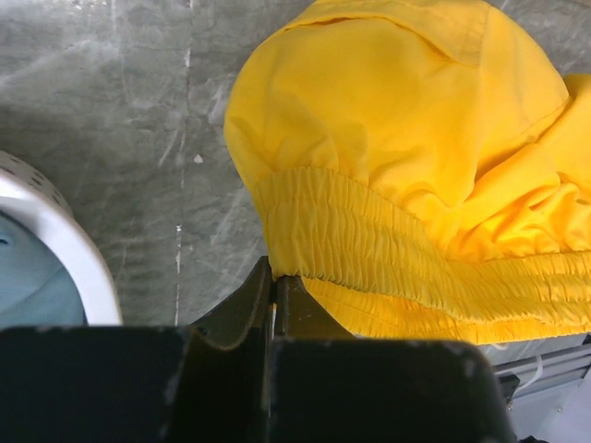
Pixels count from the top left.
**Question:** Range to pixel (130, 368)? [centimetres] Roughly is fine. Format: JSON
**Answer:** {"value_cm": 3}

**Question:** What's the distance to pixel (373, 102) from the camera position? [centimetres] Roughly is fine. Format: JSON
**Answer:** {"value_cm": 19}

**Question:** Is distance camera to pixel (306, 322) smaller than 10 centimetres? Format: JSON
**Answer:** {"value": true}

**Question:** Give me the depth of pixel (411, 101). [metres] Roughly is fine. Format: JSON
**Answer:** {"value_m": 0.19}

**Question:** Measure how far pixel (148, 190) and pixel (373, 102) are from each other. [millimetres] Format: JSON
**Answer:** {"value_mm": 139}

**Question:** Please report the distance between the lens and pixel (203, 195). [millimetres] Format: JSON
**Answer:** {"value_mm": 230}

